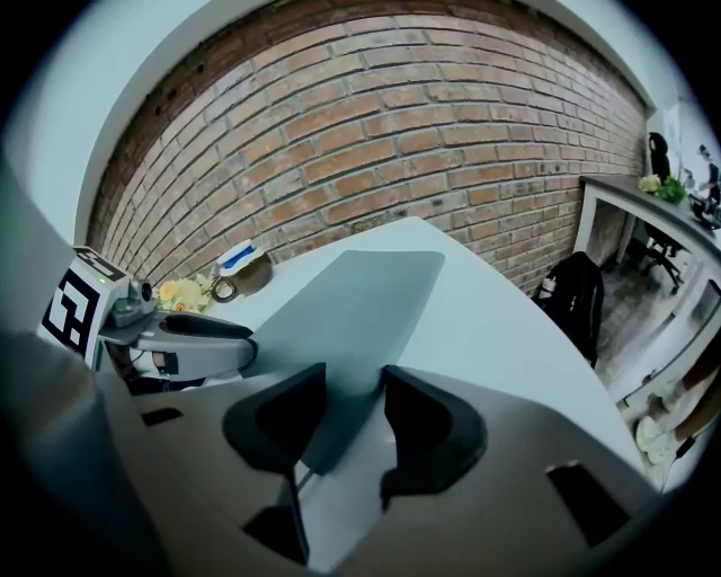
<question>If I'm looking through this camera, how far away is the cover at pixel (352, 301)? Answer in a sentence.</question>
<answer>From the viewpoint of this photo, the cover at pixel (352, 301) is 151 mm away.</answer>
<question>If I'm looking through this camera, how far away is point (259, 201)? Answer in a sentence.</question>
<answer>From the viewpoint of this photo, point (259, 201) is 399 mm away.</answer>
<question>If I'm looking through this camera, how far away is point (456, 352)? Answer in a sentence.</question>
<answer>From the viewpoint of this photo, point (456, 352) is 108 mm away.</answer>
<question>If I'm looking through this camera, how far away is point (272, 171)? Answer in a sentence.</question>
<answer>From the viewpoint of this photo, point (272, 171) is 361 mm away.</answer>
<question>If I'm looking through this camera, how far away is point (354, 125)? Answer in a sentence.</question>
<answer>From the viewpoint of this photo, point (354, 125) is 315 mm away.</answer>
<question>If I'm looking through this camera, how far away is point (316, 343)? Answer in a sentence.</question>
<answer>From the viewpoint of this photo, point (316, 343) is 133 mm away.</answer>
